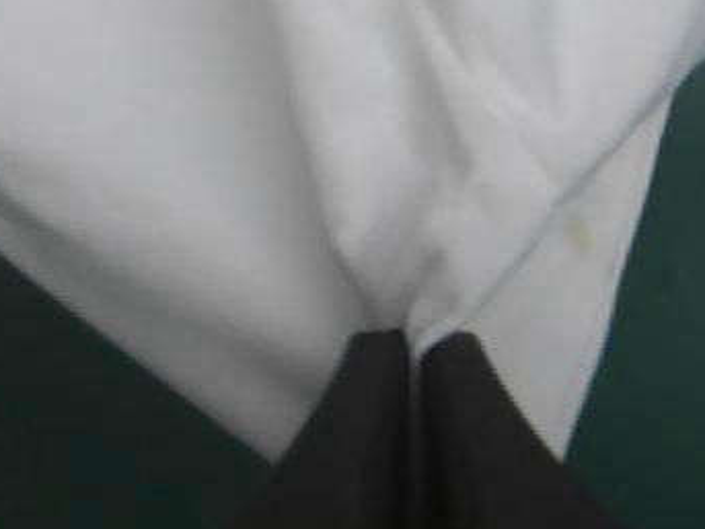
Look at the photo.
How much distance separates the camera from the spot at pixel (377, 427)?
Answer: I'd say 9.7 cm.
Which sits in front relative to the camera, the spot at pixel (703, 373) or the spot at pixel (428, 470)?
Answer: The spot at pixel (428, 470) is nearer.
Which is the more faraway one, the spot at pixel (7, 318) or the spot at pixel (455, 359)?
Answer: Farther: the spot at pixel (7, 318)
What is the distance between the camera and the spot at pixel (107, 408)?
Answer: Roughly 21.8 cm.
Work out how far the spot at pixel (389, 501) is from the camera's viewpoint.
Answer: The spot at pixel (389, 501) sits about 9.3 cm away.
